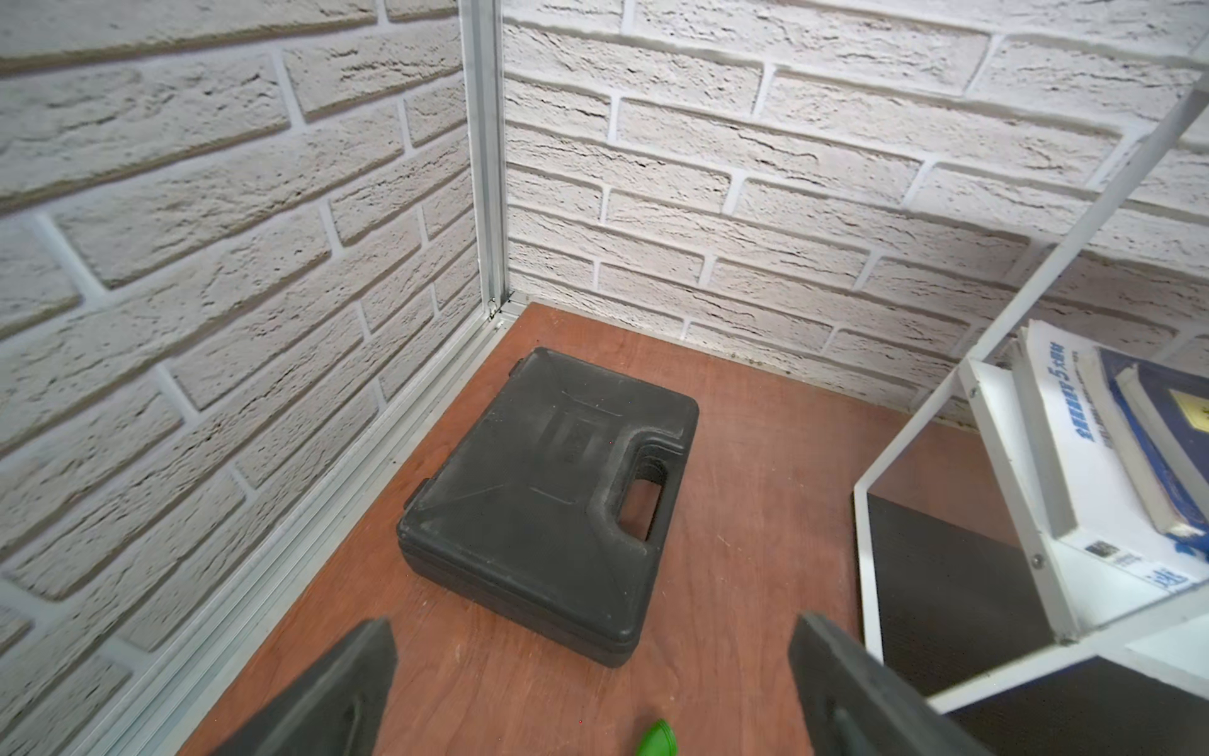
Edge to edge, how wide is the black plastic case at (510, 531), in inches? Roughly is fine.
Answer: The breadth of the black plastic case at (510, 531) is about 7 inches.
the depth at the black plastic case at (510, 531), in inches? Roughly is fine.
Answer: From where the picture was taken, the black plastic case at (510, 531) is about 12 inches away.
